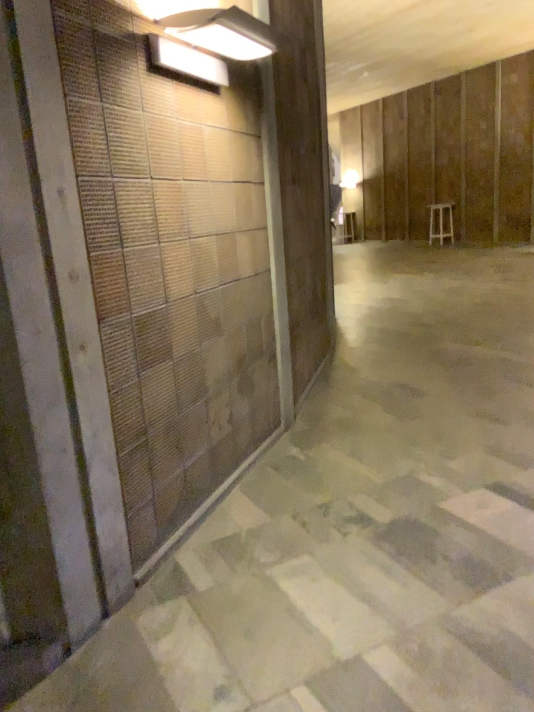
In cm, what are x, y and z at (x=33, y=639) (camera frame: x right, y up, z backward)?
(-77, -97, -194)

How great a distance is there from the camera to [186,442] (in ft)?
8.68

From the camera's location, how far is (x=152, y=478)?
241 centimetres

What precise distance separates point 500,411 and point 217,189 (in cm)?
244

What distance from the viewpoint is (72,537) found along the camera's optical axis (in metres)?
1.95

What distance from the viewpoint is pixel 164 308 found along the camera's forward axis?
2.45 metres

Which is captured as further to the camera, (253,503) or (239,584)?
(253,503)

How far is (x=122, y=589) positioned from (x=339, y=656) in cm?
85

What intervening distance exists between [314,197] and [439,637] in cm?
374

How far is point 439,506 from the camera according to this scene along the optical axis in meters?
2.78

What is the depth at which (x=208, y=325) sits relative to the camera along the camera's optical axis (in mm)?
2824

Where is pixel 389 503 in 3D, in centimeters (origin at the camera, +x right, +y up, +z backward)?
(60, -76, -284)

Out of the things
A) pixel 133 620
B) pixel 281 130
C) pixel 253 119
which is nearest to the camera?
pixel 133 620

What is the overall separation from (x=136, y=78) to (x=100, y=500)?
5.21ft

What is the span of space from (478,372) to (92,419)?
3.62 meters

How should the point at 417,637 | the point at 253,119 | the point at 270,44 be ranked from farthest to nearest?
the point at 253,119, the point at 270,44, the point at 417,637

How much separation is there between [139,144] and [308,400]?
2622 mm

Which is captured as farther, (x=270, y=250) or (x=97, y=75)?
(x=270, y=250)

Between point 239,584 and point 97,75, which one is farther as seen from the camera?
point 239,584

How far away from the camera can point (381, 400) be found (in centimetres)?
434

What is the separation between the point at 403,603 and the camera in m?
2.12

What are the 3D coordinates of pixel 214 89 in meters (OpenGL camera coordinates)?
(-0.25, 1.27, -2.85)

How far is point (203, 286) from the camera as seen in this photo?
109 inches
